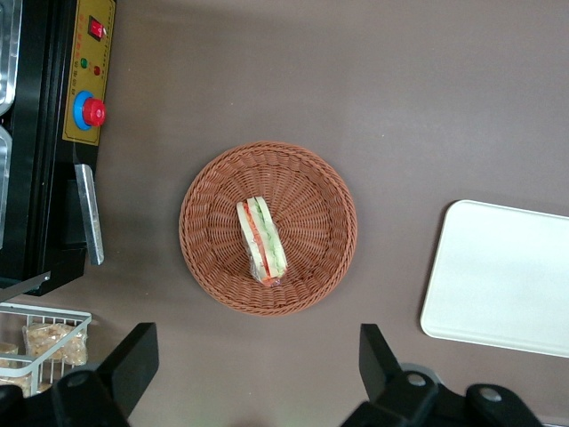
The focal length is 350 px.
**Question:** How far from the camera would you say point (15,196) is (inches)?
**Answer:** That's 18 in.

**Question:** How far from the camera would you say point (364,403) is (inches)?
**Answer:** That's 3 in.

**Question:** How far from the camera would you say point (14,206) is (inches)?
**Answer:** That's 18 in.

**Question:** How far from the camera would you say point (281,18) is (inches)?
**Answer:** That's 23 in.

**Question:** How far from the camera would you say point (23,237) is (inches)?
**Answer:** That's 18 in.

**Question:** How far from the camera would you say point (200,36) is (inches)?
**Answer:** That's 23 in.

